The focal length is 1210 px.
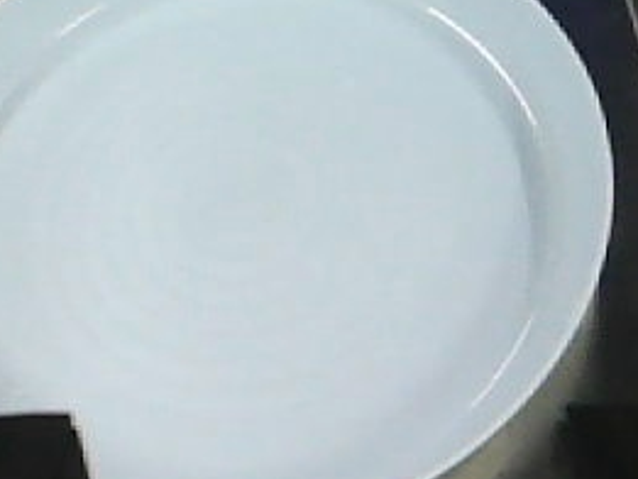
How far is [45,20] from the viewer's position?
345 mm

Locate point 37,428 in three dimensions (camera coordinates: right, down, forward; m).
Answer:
(-0.024, 0.016, 0.105)

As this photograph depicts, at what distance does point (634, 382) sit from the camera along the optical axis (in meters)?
0.286

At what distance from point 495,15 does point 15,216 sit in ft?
0.455

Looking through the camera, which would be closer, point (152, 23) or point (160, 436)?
point (160, 436)

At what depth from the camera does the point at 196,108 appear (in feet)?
1.092

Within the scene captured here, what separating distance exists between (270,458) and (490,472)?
0.163 feet

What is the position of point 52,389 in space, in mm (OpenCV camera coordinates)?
(-64, 36, 295)

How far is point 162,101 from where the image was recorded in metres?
0.336

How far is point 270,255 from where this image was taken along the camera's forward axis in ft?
1.007

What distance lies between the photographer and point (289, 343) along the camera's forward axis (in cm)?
29.4

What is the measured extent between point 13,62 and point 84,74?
0.066 ft

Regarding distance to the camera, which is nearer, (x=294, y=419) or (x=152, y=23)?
(x=294, y=419)

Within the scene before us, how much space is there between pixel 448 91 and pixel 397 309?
2.59 inches

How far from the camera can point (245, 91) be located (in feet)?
1.095

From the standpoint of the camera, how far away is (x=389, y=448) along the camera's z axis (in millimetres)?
274

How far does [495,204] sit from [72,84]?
4.91 inches

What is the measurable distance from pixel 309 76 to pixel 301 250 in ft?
0.181

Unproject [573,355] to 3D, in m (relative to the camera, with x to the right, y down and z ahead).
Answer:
(0.060, 0.027, 0.291)

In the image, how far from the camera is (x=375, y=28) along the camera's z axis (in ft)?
1.111
